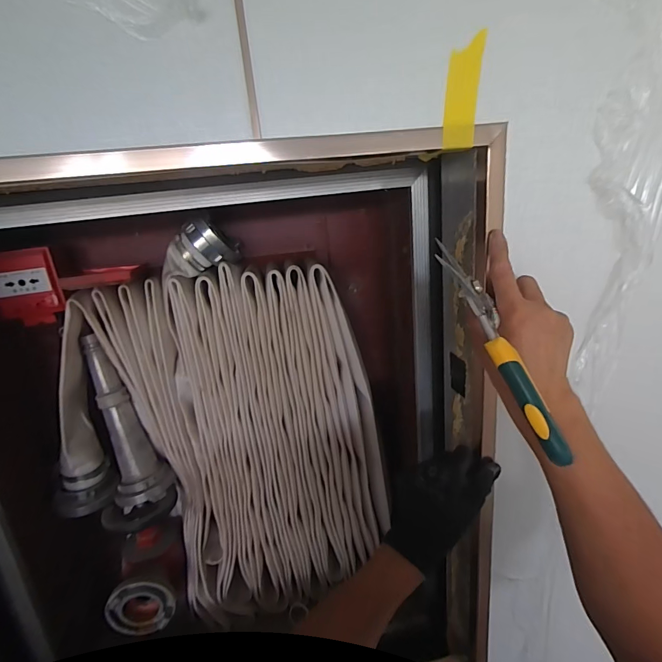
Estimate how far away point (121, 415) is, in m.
0.65
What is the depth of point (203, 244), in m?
0.60
